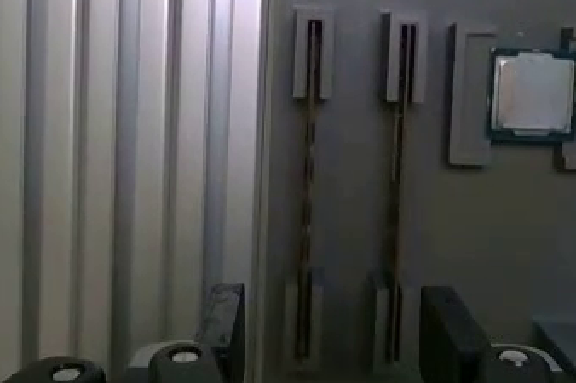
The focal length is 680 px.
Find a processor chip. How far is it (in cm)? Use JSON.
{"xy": [532, 92], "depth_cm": 26.8}
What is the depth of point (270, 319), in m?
0.28
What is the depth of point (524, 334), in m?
0.29
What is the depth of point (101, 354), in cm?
29.5
